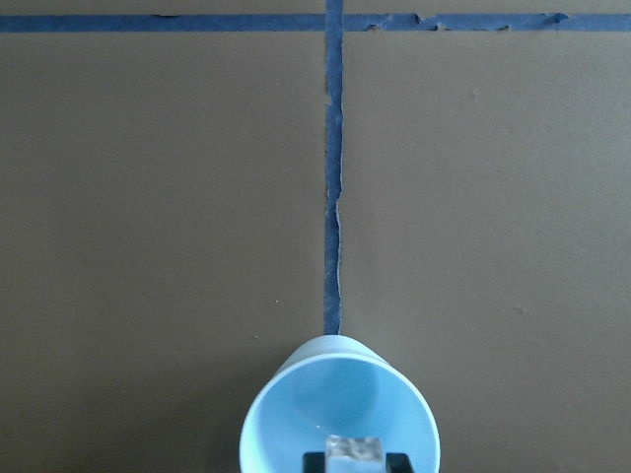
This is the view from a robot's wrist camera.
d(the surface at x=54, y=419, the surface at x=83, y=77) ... 8 inches.
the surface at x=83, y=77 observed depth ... 10 inches.
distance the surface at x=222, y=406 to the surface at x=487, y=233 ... 7 inches.
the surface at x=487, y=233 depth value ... 10 inches.
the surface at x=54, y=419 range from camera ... 10 inches.
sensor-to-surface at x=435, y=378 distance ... 10 inches.
